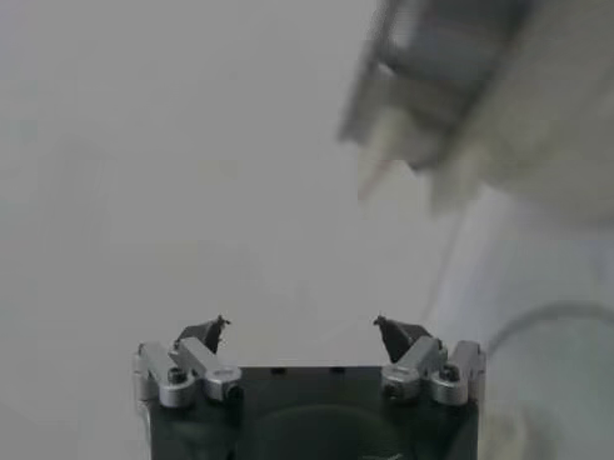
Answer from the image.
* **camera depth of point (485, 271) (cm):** 45.7
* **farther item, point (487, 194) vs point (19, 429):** point (19, 429)
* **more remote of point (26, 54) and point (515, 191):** point (26, 54)
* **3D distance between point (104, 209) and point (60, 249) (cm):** 9.3
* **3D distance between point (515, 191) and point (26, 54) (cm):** 71.5
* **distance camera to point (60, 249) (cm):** 61.3
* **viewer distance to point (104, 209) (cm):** 61.6
